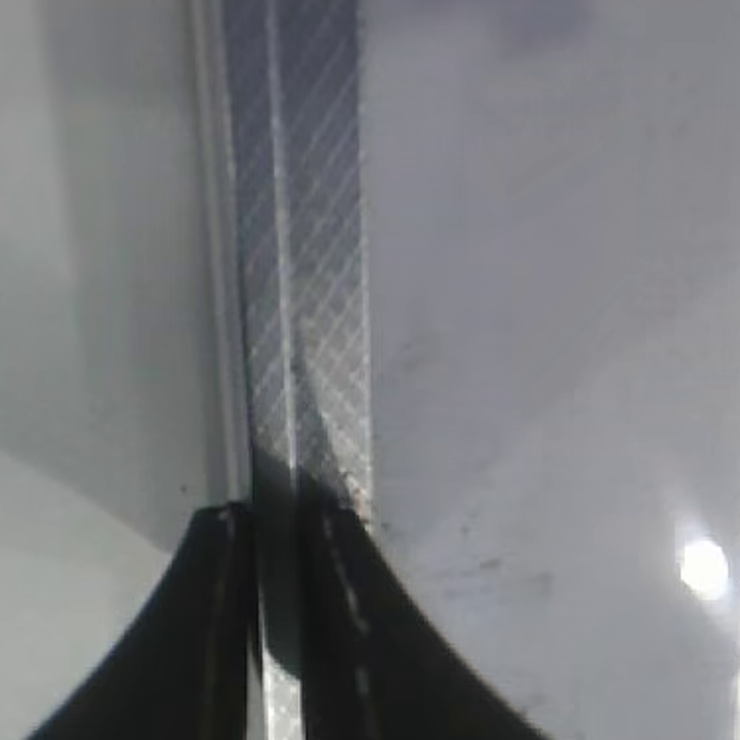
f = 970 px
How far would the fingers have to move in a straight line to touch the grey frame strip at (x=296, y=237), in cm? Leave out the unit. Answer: 4.5
